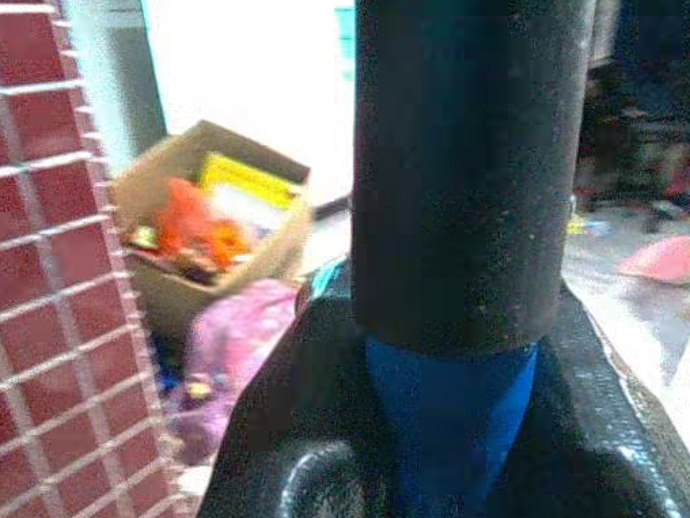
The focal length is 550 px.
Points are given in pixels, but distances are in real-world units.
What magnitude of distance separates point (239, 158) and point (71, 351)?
2.089ft

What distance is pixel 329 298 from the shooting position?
0.070m

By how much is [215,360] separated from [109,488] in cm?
26.8

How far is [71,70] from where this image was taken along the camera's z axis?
413 millimetres

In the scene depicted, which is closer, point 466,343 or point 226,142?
point 466,343

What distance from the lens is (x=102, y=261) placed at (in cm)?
46.4

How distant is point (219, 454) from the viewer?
0.197ft

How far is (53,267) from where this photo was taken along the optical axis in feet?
1.425

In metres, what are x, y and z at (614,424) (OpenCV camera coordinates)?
(0.028, 0.017, 0.055)

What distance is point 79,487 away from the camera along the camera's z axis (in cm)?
49.3

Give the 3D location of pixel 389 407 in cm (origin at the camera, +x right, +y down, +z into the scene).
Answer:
(0.5, 1.6, 6.1)

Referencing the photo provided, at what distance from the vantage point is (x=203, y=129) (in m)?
1.023

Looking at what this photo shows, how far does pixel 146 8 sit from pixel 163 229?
0.500 m

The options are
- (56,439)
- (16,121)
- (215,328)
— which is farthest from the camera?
(215,328)

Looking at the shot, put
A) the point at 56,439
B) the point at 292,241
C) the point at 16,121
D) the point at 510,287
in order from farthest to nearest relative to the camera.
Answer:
1. the point at 292,241
2. the point at 56,439
3. the point at 16,121
4. the point at 510,287

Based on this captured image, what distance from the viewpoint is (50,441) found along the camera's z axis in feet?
1.519

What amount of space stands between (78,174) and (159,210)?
1.830 feet

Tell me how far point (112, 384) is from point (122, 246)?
0.402ft

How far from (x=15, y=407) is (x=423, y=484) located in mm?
462

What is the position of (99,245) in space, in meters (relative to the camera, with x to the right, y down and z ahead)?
(-0.199, -0.011, 0.459)

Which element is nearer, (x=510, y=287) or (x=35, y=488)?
(x=510, y=287)

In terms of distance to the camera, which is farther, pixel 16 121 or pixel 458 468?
pixel 16 121

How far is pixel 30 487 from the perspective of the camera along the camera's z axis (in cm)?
45.9
